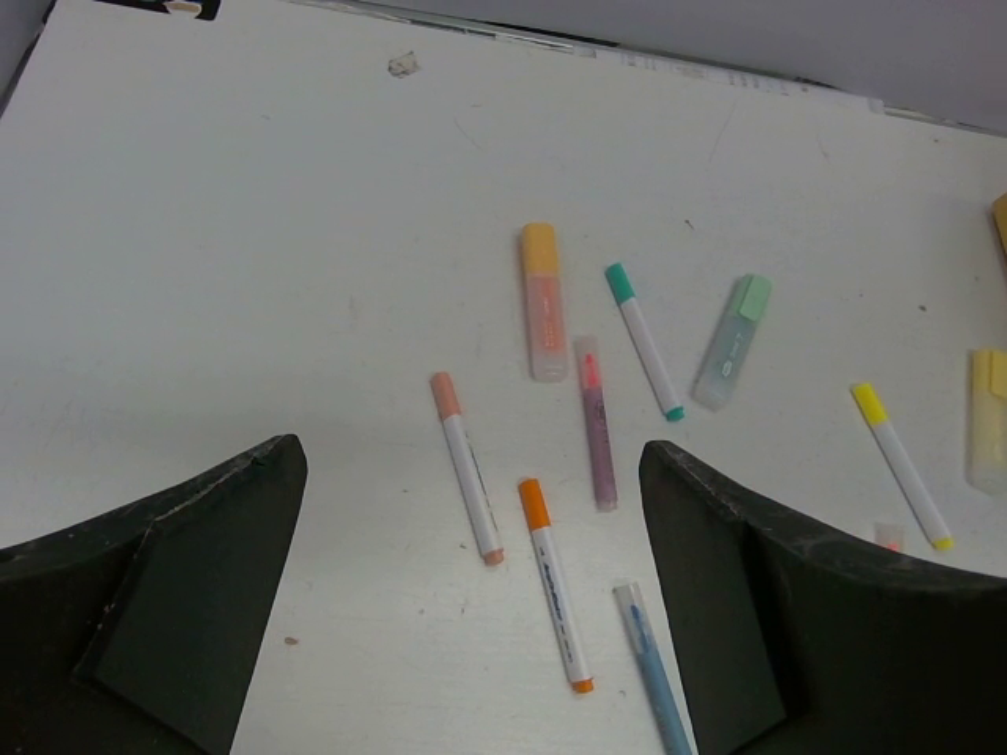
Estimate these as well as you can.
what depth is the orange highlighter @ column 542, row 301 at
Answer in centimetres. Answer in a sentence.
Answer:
The distance from the camera to the orange highlighter @ column 542, row 301 is 42.4 cm.
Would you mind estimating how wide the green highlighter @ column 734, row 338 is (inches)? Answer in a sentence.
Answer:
The physical width of the green highlighter @ column 734, row 338 comes out to 1.1 in.
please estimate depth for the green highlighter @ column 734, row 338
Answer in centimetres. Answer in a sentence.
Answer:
The z-distance from the camera to the green highlighter @ column 734, row 338 is 44.1 cm.
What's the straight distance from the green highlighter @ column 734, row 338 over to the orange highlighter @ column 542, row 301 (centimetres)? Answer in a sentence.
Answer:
The orange highlighter @ column 542, row 301 lies at a distance from the green highlighter @ column 734, row 338 of about 14.2 cm.
